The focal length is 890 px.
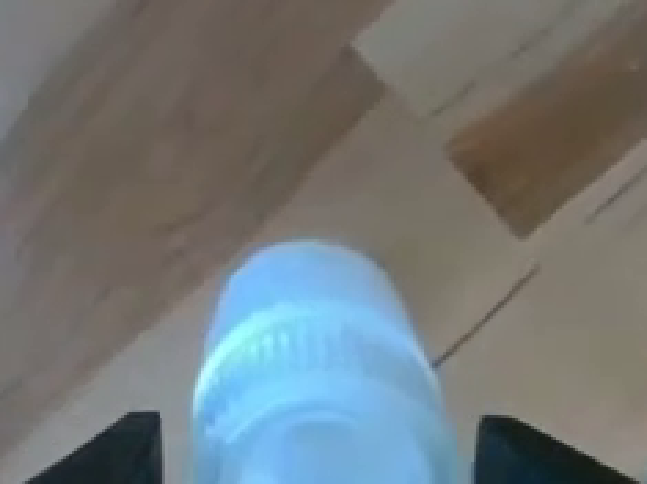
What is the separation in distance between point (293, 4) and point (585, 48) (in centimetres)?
4.8

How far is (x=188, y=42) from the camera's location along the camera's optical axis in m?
0.15

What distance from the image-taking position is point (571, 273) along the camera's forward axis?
0.16 meters

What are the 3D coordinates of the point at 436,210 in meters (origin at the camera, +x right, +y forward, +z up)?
(0.019, 0.155, 0.005)

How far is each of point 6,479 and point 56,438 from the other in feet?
0.04

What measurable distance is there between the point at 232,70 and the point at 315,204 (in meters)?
0.03

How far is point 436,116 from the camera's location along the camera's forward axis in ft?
0.50

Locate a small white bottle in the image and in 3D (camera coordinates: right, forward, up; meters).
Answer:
(315,463), at (-0.001, 0.100, -0.025)

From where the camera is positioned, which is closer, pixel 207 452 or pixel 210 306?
pixel 207 452

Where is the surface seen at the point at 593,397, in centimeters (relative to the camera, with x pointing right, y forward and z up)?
(4.9, 16.4, -2.8)

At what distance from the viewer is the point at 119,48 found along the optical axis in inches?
5.80

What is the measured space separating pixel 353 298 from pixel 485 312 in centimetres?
4.3

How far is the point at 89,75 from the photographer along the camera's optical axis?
0.485 feet

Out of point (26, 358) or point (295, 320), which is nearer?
point (295, 320)

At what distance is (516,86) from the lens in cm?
15.1

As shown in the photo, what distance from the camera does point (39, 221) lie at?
15.3cm

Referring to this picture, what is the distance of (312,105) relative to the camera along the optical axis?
5.93 inches
